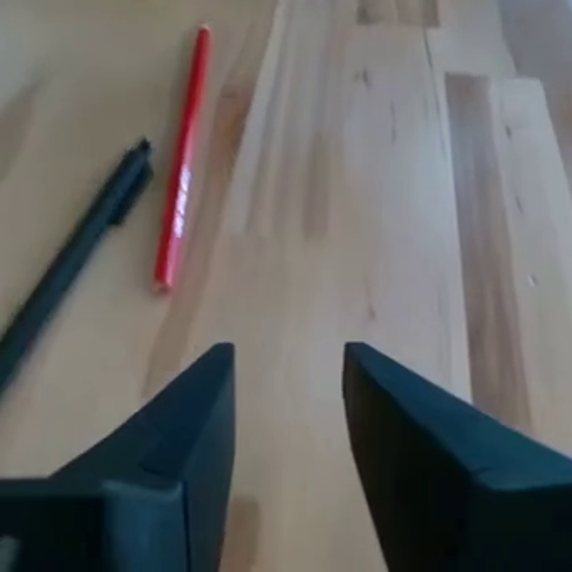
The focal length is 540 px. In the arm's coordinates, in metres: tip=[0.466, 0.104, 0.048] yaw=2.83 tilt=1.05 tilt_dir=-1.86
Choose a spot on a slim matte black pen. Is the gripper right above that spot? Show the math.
Slim matte black pen: at (42, 305)
Where the gripper would land: (289, 462)
Gap right in the image: about -0.078 m
Gap up in the image: about 0.049 m
Image right, in the arm's axes = (cos(yaw), sin(yaw)) = (cos(2.83), sin(2.83)) = (-0.952, 0.307)
Image up, in the arm's axes = (-sin(yaw), cos(yaw)) = (-0.307, -0.952)
Move = gap right * image right + gap up * image up = -0.078 * (-0.952, 0.307) + 0.049 * (-0.307, -0.952) = (0.059, -0.071) m
Goal = tip + move = (0.466, 0.104) + (0.059, -0.071) = (0.525, 0.033) m
Length of the move = sqrt(0.059^2 + (-0.071)^2) = 0.092 m
Lined up (within 0.02 m)? 0.092 >= 0.02, so no
